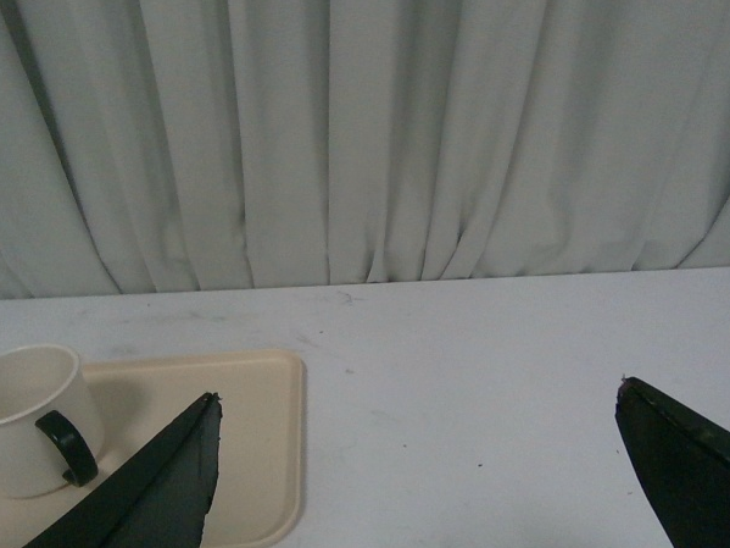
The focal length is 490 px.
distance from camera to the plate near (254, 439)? 42.0 centimeters.
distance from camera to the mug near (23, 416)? 33.1 centimeters.
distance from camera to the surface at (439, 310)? 59.7 centimeters.
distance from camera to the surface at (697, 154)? 56.8 centimeters.
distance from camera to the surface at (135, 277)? 62.6 centimeters.
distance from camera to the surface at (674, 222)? 62.4 centimeters.
